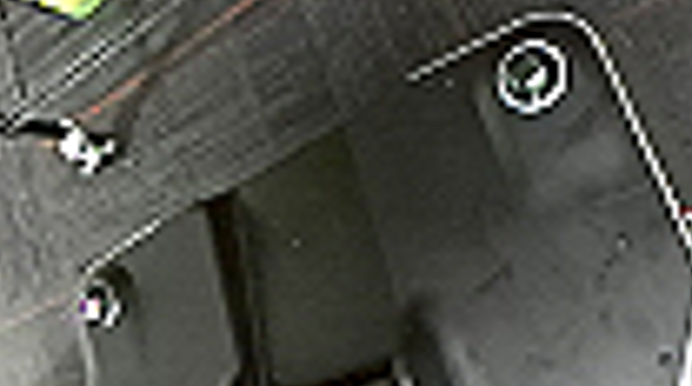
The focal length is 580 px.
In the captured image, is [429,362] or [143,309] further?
[143,309]

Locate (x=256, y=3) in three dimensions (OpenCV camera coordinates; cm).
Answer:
(-13.8, -29.6, 95.3)

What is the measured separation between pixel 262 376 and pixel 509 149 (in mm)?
329

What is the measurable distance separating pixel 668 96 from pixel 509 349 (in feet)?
1.364

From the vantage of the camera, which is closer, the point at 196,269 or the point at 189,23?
the point at 196,269

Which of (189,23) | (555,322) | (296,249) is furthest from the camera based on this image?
(189,23)

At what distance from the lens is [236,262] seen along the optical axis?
633 millimetres

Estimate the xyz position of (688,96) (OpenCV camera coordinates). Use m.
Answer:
(0.398, -0.112, 0.651)

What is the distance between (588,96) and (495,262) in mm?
146

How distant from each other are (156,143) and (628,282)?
0.850m

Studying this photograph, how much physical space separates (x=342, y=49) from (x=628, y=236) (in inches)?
22.32

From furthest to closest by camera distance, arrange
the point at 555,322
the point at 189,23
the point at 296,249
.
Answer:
1. the point at 189,23
2. the point at 296,249
3. the point at 555,322

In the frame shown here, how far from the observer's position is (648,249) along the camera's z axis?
0.395 metres

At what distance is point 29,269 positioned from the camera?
1210 mm

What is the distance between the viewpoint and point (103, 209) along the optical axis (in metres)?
1.108

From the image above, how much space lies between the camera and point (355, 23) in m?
0.864

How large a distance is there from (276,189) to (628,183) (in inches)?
14.35

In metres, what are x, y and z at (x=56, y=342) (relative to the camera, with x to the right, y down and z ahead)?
(-0.562, 0.294, 1.165)

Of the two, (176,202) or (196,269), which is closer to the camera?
(196,269)

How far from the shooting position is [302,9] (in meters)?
0.909

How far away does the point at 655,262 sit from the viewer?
39.1 cm

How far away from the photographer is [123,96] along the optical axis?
109.0 cm

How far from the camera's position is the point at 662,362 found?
0.371m
